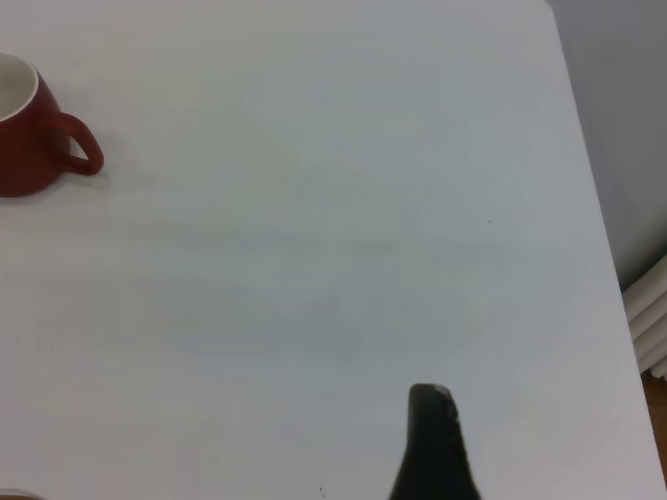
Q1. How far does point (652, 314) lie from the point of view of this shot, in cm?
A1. It's about 108.3 cm away.

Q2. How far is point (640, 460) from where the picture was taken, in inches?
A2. 18.7 in from the camera.

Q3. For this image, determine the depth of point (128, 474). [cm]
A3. Roughly 44.0 cm from the viewpoint.

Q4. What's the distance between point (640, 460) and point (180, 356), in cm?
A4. That's roughly 35.2 cm.

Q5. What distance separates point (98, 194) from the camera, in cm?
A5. Around 54.8 cm.

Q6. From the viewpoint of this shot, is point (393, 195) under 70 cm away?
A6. yes

